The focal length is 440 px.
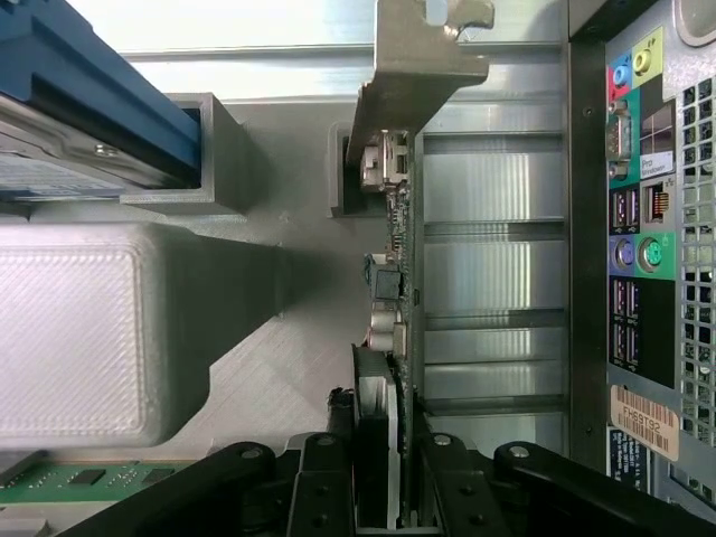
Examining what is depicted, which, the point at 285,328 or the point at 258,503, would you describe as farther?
the point at 285,328

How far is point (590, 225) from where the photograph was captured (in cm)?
18.0

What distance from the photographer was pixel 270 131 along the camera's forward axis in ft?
0.626

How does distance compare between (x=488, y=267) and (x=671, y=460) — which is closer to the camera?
(x=671, y=460)

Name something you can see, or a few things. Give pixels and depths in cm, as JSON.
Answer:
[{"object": "narrow green memory stick", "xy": [79, 478], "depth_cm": 18.2}, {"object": "gpu", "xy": [395, 280], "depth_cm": 13.1}]

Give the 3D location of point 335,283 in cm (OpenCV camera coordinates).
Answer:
(-1.0, 0.4, 19.3)

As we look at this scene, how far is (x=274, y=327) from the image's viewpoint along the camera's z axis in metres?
0.194

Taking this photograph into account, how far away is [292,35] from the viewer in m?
0.194

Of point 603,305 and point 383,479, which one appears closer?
point 383,479

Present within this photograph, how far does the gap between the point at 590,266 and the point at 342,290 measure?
0.341 feet

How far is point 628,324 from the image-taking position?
0.169 m

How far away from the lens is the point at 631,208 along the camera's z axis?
16.5 cm

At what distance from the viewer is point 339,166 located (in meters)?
0.153

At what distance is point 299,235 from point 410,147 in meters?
0.084

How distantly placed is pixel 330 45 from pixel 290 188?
0.066m

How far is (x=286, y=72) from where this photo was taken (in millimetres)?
195

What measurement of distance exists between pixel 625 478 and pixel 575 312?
0.074m

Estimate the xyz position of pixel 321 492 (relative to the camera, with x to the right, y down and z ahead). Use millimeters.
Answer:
(-7, 42, 83)
